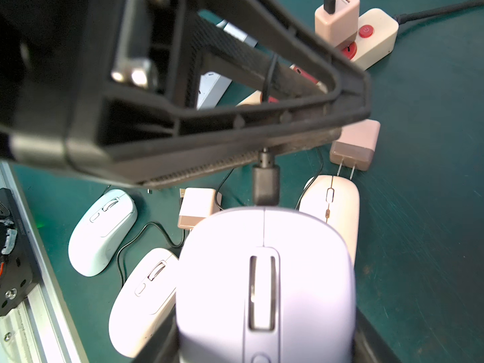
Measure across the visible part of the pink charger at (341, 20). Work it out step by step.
Real span: about 4.6 cm
Edge pixels: (315, 19), (358, 21)
Span in the image = sqrt((358 - 315)^2 + (21 - 19)^2) = 43 px
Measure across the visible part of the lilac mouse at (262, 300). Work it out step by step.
Real span: about 5.7 cm
Edge pixels: (176, 300), (355, 300)
Span in the image = 355 - 176 = 179 px
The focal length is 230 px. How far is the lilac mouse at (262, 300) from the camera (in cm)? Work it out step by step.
Depth = focal length * real span / span in the image = 230 * 5.7 / 179 = 7.3 cm
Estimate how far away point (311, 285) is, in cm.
6.9
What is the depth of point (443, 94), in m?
0.246
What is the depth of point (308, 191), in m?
0.231
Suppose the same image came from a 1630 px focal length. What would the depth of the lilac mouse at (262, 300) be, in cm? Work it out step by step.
Depth = focal length * real span / span in the image = 1630 * 5.7 / 179 = 51.9 cm
